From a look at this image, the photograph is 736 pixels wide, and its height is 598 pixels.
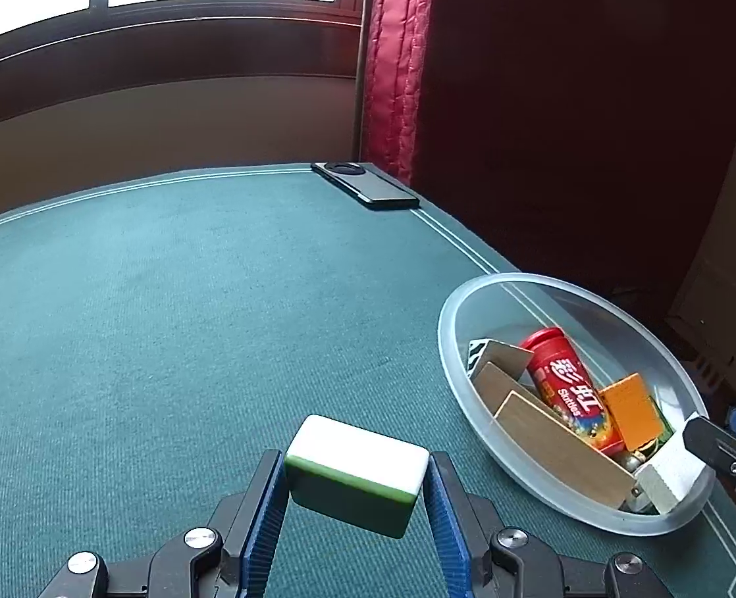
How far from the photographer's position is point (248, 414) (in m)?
0.203

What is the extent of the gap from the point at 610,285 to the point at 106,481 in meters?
1.222

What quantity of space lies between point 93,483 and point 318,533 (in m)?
0.114

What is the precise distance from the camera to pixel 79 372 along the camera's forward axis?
0.201m

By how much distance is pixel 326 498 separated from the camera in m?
0.104

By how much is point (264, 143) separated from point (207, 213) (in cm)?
34.7

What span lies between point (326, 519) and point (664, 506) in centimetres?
17.5

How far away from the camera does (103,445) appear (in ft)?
0.547

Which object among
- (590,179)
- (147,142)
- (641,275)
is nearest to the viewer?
(147,142)

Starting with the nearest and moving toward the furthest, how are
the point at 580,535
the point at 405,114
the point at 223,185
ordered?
the point at 580,535 < the point at 223,185 < the point at 405,114

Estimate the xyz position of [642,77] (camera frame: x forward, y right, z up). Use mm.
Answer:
(658, 614, 525)

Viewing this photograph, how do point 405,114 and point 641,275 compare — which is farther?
point 641,275

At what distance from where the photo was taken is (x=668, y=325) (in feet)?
5.379

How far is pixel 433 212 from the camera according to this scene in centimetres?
48.9

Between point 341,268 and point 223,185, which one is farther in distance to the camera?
point 223,185

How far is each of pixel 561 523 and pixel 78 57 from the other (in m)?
0.815

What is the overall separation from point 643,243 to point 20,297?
4.540 feet

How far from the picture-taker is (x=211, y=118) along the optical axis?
2.012 feet

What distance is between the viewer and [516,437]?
0.626 ft

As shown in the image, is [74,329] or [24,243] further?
[24,243]

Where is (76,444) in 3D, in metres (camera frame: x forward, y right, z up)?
(0.163, -0.155, -0.071)

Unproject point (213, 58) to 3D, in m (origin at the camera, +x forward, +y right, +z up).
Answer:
(0.560, -0.249, 0.414)

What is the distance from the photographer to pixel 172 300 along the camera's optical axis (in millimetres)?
271
